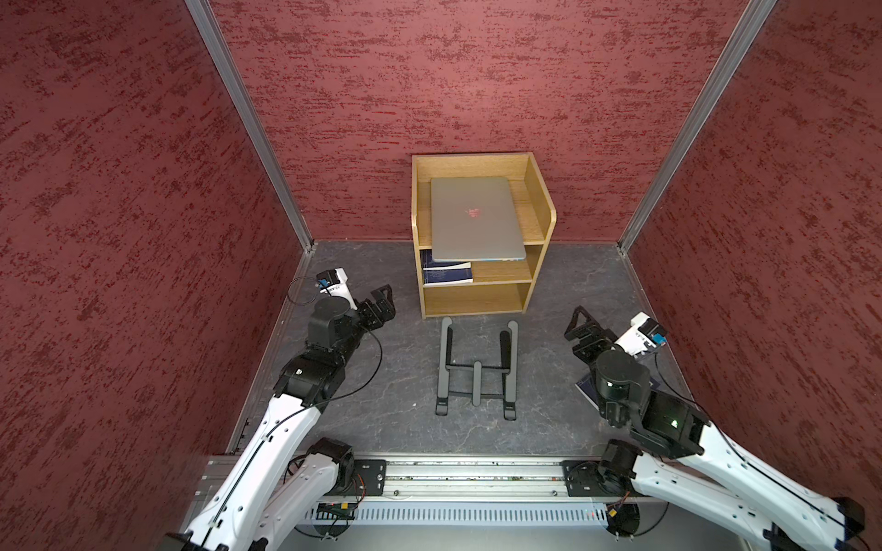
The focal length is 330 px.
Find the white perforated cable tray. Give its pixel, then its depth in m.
(324, 514), 0.737 m
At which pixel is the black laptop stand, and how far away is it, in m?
(477, 382), 0.862 m
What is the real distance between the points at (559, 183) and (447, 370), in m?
0.683
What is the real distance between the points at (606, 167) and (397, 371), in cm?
87.5
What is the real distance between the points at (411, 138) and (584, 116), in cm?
48.2
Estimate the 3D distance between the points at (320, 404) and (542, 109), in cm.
86.3
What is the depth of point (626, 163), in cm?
102.0
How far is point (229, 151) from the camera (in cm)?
83.7
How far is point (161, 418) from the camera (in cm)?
64.5
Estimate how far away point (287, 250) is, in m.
1.144
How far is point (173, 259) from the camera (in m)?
0.669
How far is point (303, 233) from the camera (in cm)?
121.0
